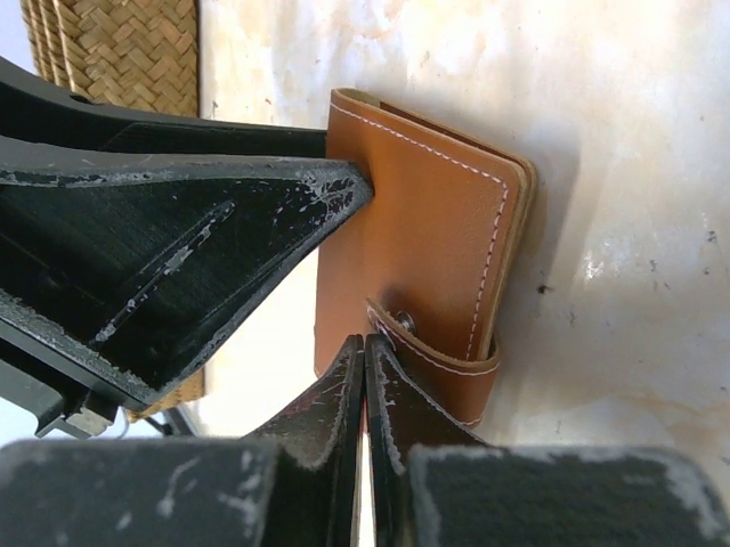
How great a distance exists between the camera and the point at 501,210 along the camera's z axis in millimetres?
105

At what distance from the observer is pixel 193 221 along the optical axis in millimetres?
125

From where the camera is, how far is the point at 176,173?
117mm

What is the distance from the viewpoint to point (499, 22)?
0.352 ft

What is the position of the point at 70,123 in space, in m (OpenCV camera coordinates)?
(-0.083, -0.042, 0.140)

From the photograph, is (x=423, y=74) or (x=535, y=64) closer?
(x=535, y=64)

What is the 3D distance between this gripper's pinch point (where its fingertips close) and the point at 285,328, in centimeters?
10.8

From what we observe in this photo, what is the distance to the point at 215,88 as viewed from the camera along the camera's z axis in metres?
0.259

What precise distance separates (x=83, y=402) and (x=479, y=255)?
0.340 feet

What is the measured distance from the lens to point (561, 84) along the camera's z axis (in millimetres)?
98

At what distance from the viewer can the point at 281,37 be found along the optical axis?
0.621ft

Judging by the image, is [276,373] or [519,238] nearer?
[519,238]

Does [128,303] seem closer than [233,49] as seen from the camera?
Yes

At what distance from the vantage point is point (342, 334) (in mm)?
169

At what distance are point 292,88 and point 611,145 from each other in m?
0.133

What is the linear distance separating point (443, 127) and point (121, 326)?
0.097 m

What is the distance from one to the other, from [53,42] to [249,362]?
0.658 feet

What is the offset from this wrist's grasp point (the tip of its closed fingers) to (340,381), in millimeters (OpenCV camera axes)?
(-6, 1, -46)

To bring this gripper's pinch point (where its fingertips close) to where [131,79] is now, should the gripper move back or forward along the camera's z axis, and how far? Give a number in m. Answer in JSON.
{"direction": "forward", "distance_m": 0.104}

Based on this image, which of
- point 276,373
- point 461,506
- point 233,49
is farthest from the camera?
point 276,373

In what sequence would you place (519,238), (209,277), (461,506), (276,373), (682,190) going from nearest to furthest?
(461,506)
(682,190)
(519,238)
(209,277)
(276,373)

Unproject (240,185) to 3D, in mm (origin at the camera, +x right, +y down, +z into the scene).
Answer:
(-31, -22, 124)

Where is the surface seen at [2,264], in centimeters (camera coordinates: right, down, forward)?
(-8.1, -0.2, 11.2)

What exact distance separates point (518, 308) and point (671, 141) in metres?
0.051

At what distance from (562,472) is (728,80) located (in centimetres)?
7.5

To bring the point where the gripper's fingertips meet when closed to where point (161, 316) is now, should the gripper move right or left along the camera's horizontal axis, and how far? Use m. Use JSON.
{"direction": "left", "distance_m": 0.056}

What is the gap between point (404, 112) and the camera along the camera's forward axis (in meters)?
0.134
